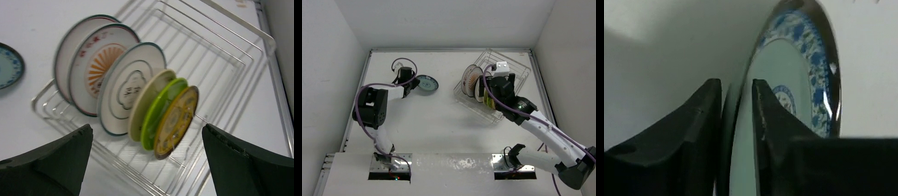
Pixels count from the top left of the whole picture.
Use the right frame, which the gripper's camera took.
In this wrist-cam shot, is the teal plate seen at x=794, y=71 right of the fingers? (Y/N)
Y
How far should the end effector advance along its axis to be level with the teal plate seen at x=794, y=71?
Estimated 3.1 cm.
